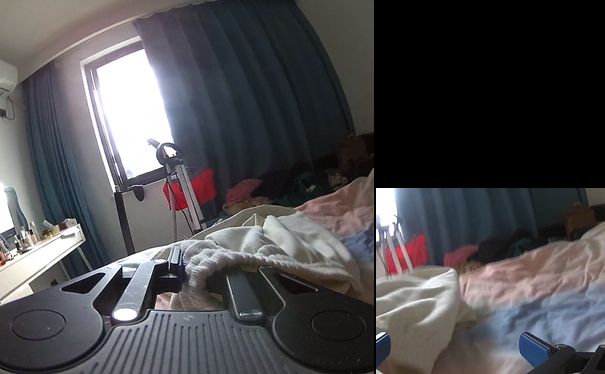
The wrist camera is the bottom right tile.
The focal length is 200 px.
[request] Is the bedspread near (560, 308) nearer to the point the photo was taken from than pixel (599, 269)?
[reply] Yes.
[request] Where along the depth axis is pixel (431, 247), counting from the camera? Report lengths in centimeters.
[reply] Depth: 165.5 centimeters.
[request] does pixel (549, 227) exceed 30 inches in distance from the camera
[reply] Yes.
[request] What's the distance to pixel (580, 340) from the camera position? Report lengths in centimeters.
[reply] The camera is 24.4 centimeters from pixel (580, 340).
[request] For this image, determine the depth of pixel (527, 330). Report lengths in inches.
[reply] Its depth is about 12.1 inches.
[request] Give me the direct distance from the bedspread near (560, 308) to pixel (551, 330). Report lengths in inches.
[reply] ~2.8 inches
